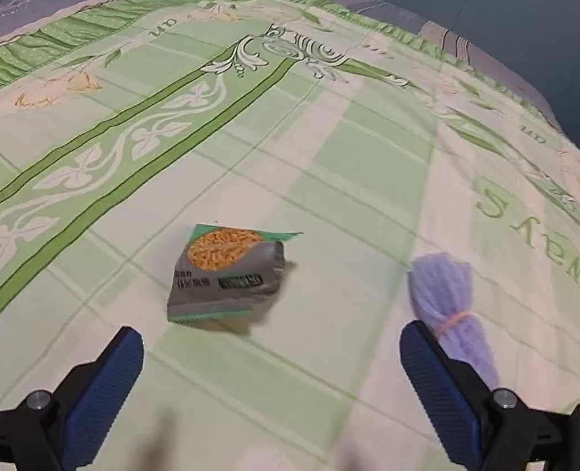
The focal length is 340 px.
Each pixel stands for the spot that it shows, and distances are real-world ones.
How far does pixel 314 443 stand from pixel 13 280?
225 millimetres

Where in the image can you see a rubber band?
(457, 319)

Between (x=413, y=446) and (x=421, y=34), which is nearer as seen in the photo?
(x=413, y=446)

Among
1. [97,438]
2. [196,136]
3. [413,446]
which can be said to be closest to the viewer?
[97,438]

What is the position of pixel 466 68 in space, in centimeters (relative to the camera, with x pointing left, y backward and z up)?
(-42.4, -66.5, 39.4)

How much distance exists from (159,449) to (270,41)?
561mm

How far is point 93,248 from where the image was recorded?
0.711 ft

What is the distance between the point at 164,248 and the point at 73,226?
76 mm

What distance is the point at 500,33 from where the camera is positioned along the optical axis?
108.6 centimetres

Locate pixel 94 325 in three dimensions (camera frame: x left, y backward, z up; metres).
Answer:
(0.121, -0.183, -0.057)

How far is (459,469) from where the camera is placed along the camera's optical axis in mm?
176

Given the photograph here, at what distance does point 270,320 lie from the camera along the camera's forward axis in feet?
0.72

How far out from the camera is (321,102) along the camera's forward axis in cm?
41.2

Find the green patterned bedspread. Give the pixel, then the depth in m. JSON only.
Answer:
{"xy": [160, 146], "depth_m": 0.302}

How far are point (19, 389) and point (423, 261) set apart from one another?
29.4 cm

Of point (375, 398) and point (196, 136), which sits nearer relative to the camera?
point (375, 398)

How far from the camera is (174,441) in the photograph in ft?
0.51

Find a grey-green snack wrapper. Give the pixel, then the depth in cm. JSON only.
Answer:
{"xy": [229, 278], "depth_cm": 18.7}

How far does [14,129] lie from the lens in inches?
10.43

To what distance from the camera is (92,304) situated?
0.19 metres
